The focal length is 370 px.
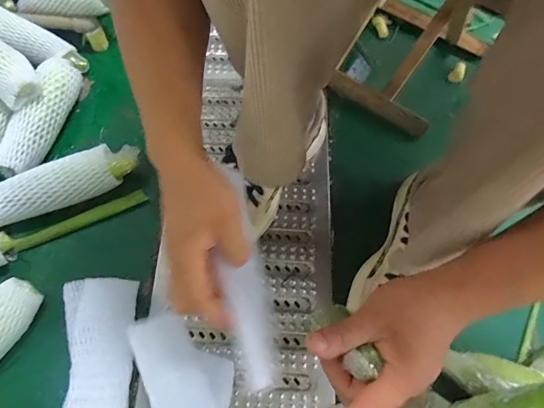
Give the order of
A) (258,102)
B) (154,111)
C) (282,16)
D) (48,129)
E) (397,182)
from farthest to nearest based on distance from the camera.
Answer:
(397,182)
(48,129)
(154,111)
(258,102)
(282,16)

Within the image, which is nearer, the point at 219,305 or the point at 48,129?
the point at 219,305

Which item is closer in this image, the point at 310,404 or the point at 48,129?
the point at 310,404

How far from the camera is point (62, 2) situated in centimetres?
65.1

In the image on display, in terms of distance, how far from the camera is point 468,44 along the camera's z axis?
2.280 ft

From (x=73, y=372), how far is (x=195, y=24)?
1.295 feet

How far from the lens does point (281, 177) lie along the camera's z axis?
1.273 feet

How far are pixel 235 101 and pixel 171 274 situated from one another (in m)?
0.420

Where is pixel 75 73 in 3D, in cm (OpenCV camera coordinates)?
(-33.3, -22.1, 60.4)

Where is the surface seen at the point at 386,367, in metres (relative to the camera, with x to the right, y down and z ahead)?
(0.082, 0.117, 0.276)

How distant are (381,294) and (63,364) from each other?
416 millimetres

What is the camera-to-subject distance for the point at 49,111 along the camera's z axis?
1.849 feet

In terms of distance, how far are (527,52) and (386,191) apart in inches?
16.83

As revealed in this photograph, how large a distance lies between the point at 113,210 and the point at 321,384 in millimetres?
378

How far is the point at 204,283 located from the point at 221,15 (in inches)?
8.34

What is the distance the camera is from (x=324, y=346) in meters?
0.286

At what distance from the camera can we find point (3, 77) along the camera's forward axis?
1.688 feet

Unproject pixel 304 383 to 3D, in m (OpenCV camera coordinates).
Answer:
(0.040, 0.226, 0.476)

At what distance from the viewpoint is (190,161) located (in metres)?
0.325

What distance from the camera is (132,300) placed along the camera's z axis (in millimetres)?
457

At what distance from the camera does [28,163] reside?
53.5 cm

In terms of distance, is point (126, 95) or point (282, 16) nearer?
point (282, 16)

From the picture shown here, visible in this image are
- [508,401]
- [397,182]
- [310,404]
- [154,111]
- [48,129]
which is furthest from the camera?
[397,182]
